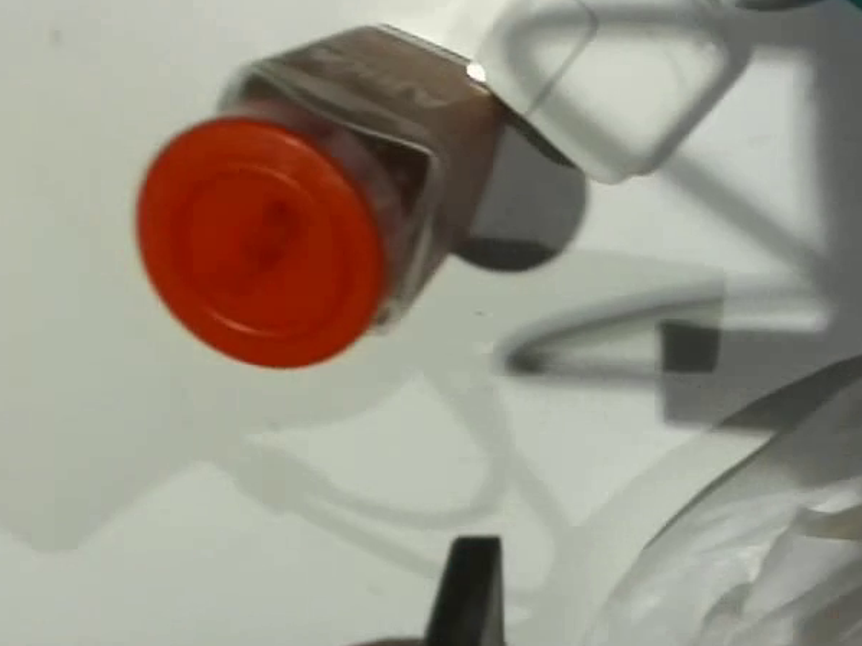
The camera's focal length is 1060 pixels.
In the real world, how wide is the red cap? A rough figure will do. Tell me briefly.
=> Somewhere near 44 millimeters.
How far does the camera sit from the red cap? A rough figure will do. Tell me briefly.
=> Around 179 millimeters.
